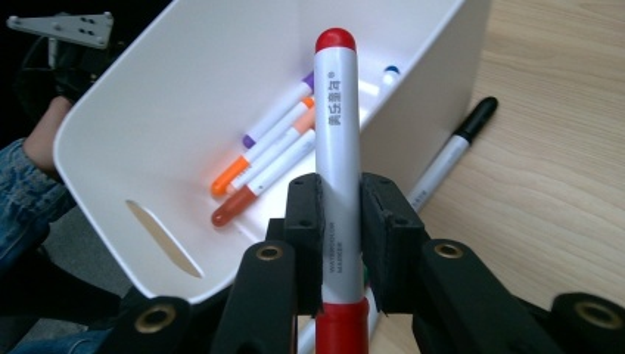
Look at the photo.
Operator: What depth does the camera see the red-capped marker at column 336, row 140 at? Answer in a sentence.
Robot: Relative to the camera, the red-capped marker at column 336, row 140 sits at a depth of 9.5 cm.
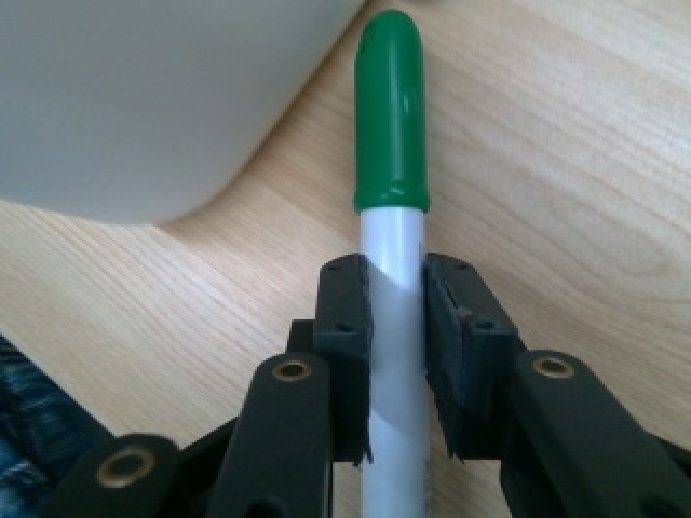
Operator: What depth does the camera see the green-capped white marker at column 394, row 216 at? Answer in a sentence.
Robot: Relative to the camera, the green-capped white marker at column 394, row 216 sits at a depth of 9.1 cm.
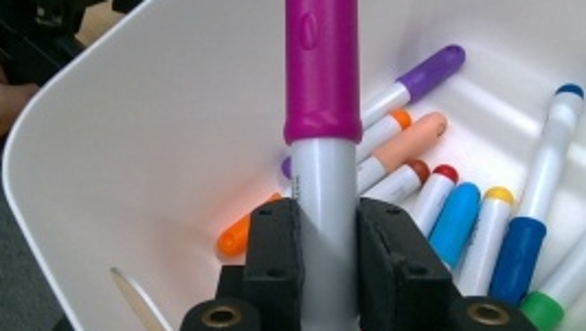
Operator: What depth does the camera see the magenta-capped marker at column 321, row 106 at? Answer in a sentence.
Robot: Relative to the camera, the magenta-capped marker at column 321, row 106 sits at a depth of 9.4 cm.
